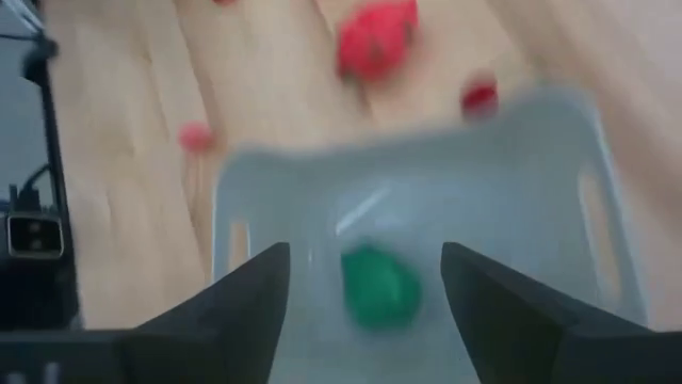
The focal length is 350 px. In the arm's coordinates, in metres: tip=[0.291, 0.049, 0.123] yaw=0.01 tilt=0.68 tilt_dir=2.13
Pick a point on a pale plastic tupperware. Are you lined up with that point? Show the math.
Pale plastic tupperware: pixel (474, 186)
Spot straight below the gripper: (431, 259)
Offset right in the image: about 0.029 m
Offset up in the image: about 0.047 m
Image right, in the arm's axes = (cos(yaw), sin(yaw)) = (cos(0.01), sin(0.01)) = (1.000, 0.010)
Image up, in the arm's axes = (-sin(yaw), cos(yaw)) = (-0.010, 1.000)
Move = offset right * image right + offset up * image up = 0.029 * (1.000, 0.010) + 0.047 * (-0.010, 1.000) = (0.029, 0.047) m
New position = tip + move = (0.291, 0.049) + (0.029, 0.047) = (0.320, 0.096) m
Length of the move = sqrt(0.029^2 + 0.047^2) = 0.055 m
Lined up (within 0.02 m)? 0.055 >= 0.02, so no
